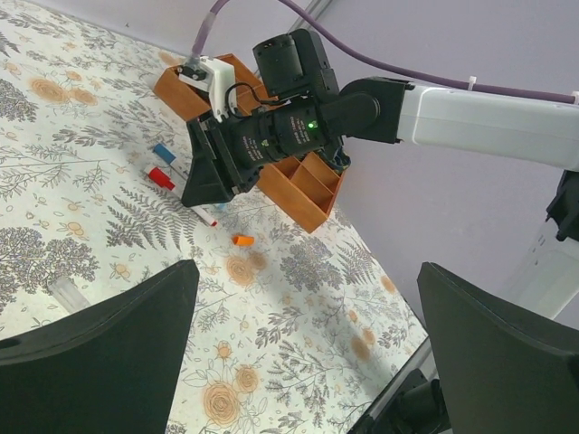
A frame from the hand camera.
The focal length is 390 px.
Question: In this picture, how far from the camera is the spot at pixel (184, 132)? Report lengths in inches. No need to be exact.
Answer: about 24 inches

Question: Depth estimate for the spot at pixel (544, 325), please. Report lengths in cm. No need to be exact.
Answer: about 8 centimeters

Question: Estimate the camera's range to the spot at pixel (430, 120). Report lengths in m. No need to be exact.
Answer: about 0.36 meters

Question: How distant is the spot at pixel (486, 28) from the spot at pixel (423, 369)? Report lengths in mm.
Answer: about 637 millimeters

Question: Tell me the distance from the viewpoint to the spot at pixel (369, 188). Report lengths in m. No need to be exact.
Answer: about 0.87 meters

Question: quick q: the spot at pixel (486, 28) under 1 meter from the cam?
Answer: yes

